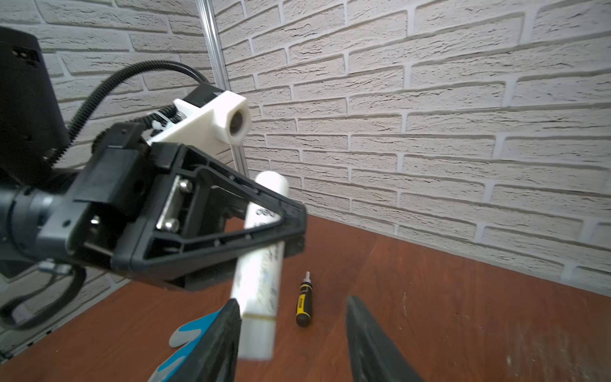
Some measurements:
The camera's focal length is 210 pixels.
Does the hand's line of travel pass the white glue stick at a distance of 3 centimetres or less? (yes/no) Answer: Yes.
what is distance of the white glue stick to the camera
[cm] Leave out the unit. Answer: 10.5
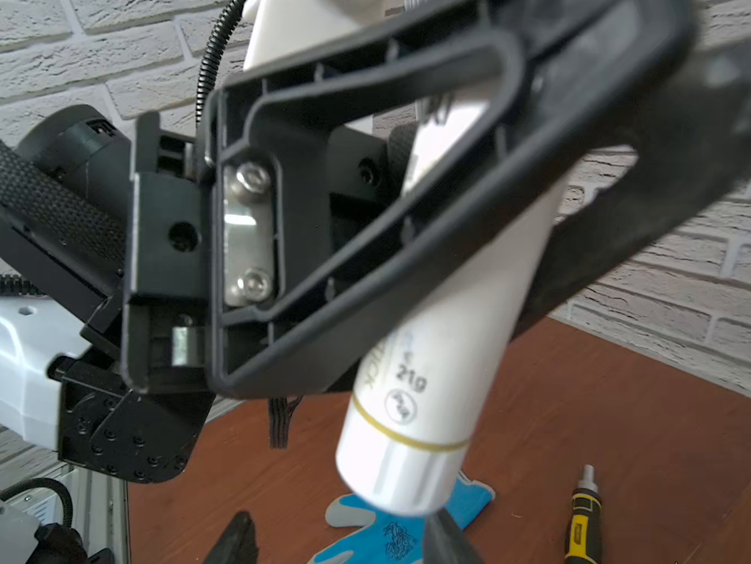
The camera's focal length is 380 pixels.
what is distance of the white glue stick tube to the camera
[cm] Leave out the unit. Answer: 6.1
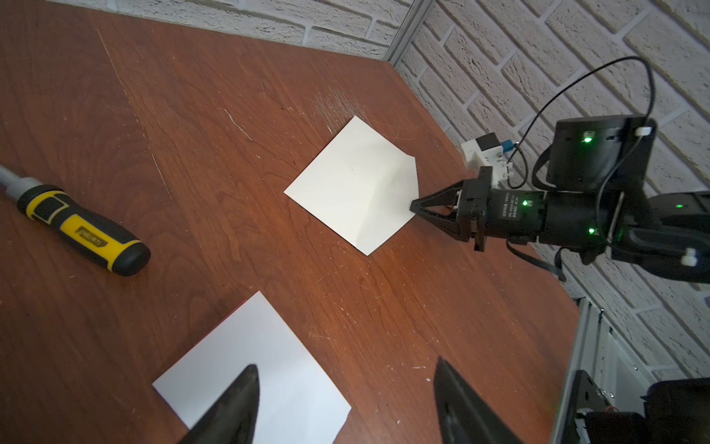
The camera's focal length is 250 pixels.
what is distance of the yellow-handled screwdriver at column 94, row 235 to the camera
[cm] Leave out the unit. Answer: 17.5
